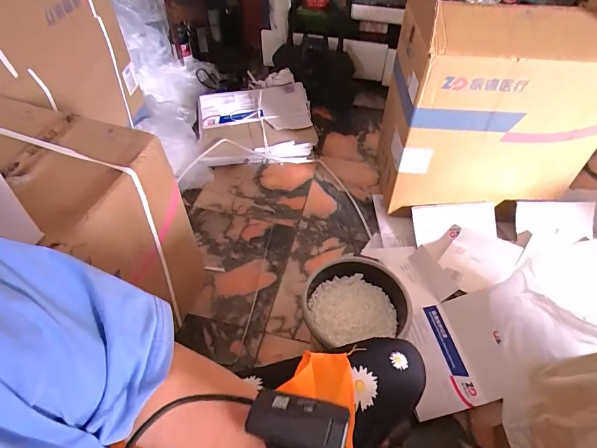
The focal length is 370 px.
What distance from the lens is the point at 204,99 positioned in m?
1.413

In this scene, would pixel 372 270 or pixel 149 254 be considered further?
pixel 372 270

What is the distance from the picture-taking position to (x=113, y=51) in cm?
108.1

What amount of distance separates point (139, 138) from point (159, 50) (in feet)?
3.028

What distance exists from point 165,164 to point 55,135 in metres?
0.211

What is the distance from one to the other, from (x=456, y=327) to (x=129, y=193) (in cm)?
84.0

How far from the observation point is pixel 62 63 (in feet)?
3.038

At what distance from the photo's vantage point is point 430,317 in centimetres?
98.0

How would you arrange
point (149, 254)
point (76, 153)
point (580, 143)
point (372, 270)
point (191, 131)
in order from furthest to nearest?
point (191, 131) → point (580, 143) → point (372, 270) → point (149, 254) → point (76, 153)

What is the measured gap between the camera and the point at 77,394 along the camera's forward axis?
0.817 ft

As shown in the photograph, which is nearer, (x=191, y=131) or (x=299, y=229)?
(x=299, y=229)

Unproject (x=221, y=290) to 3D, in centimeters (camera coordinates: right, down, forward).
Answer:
(-22.9, 19.9, 110.7)

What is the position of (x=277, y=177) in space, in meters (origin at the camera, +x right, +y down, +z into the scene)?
(-0.081, -0.180, 1.445)

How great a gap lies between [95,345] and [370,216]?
1.110 m

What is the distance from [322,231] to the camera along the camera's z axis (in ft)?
4.132

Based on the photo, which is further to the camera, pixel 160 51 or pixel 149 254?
pixel 160 51

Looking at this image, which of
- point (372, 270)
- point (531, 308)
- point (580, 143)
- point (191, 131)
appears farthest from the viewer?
point (191, 131)

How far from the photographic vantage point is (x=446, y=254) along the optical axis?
109.2cm

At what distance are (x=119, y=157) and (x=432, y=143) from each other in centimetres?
80.3

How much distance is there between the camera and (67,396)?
9.54 inches

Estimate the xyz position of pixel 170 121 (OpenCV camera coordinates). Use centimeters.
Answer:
(-46.7, -37.2, 134.8)

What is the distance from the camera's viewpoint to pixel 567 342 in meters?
0.560

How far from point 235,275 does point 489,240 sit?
2.510 feet
